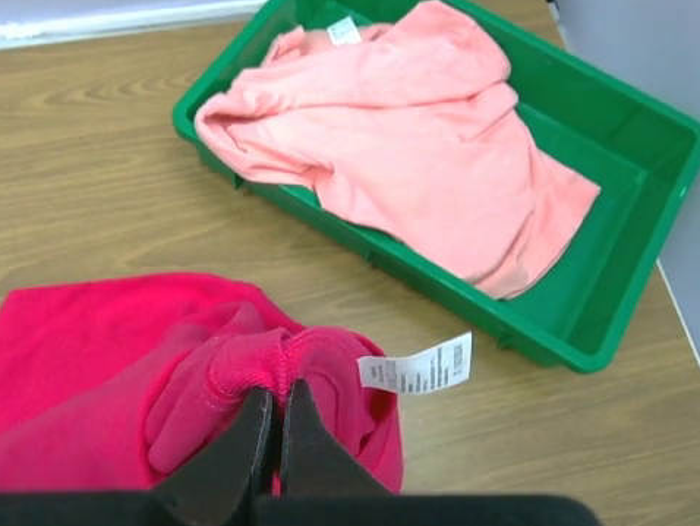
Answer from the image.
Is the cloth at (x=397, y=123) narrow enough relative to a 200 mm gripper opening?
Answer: nope
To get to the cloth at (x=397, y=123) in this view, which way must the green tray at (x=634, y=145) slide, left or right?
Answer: left
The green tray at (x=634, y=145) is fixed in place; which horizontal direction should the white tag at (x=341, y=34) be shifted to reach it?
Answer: right
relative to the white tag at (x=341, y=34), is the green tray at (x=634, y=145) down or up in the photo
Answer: down
